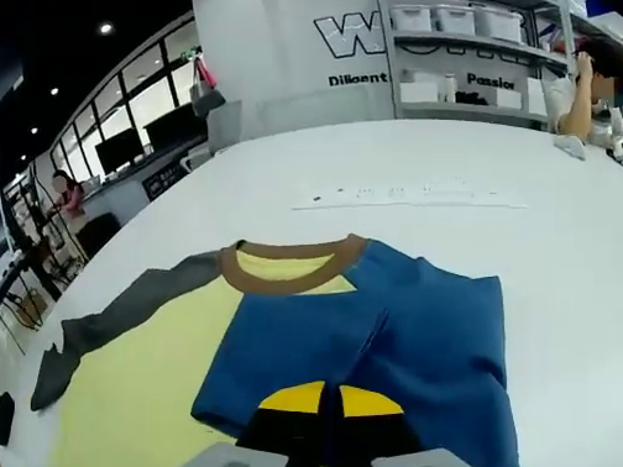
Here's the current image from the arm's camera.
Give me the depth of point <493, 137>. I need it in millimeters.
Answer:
502mm, roughly.
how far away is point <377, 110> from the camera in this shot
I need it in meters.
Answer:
The camera is 2.204m from point <377, 110>.
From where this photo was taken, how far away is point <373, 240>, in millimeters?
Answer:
About 225mm.
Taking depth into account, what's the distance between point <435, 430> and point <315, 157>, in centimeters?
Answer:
49.7cm or so.
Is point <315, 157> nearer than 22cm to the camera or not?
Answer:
No
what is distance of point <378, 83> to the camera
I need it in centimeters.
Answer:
Roughly 206.6cm.
